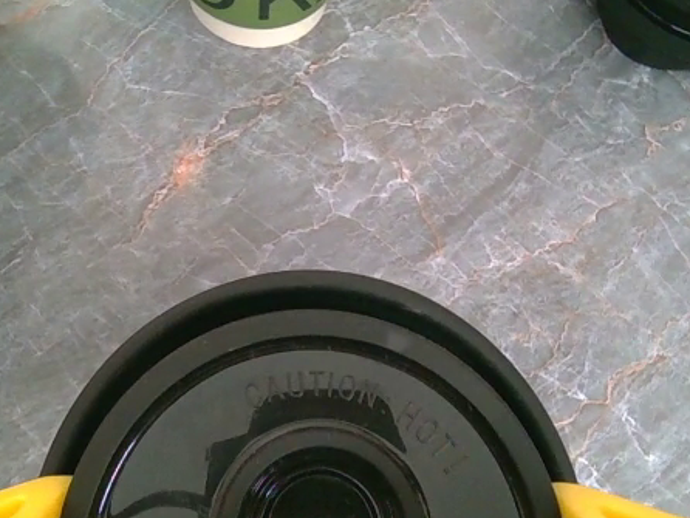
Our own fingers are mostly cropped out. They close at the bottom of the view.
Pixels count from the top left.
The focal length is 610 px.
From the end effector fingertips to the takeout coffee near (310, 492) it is 1.1 cm.
